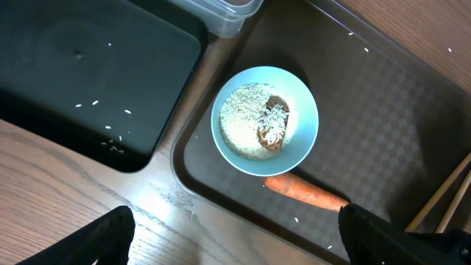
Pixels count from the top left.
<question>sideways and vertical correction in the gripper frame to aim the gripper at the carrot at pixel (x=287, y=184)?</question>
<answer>In the gripper frame, pointing the fingers straight at the carrot at pixel (x=287, y=184) calls for a shift of 6.0 centimetres to the right and 10.9 centimetres down.</answer>
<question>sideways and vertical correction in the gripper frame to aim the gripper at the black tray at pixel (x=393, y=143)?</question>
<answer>To center the black tray at pixel (x=393, y=143) on the tool axis, the gripper moves 22.0 centimetres to the right and 8.8 centimetres down.</answer>
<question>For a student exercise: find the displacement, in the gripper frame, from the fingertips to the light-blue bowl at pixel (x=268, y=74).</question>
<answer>Shift 3.7 centimetres to the right, 1.0 centimetres up and 21.1 centimetres forward.</answer>
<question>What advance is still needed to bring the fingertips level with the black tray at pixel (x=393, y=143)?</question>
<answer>Around 22.3 centimetres to go.</answer>
